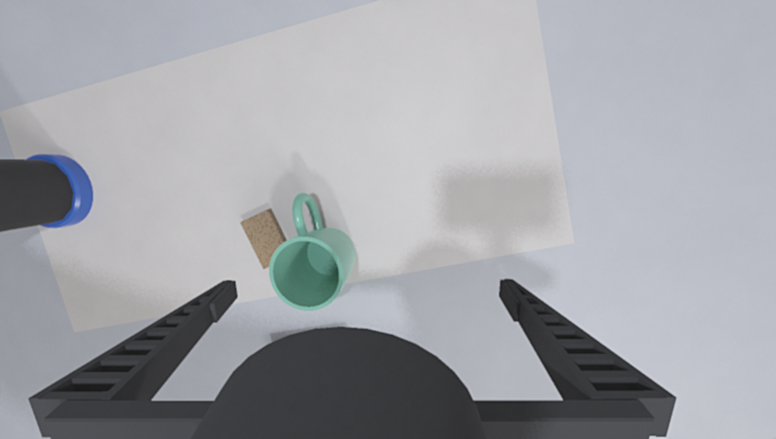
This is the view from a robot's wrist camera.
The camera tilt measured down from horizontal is 79°.
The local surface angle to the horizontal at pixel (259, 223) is 0°.
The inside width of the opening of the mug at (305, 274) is 0.06 meters.
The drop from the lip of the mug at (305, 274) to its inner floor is 0.08 meters.
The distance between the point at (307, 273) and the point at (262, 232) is 0.07 meters.
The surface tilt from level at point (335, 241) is 87°.
